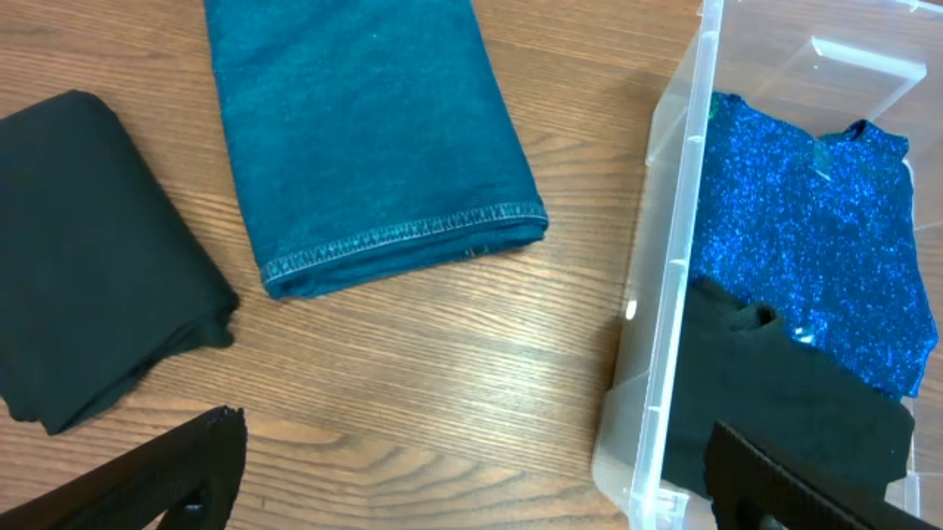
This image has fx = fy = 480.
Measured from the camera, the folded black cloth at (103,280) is three hundred thirty-three millimetres away.
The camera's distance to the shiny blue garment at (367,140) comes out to three hundred fifty-five millimetres.
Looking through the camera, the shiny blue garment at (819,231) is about three hundred seventy-five millimetres away.
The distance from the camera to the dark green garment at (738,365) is three hundred fifty millimetres.
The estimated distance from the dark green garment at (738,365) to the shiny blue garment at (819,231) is one hundred thirty millimetres.
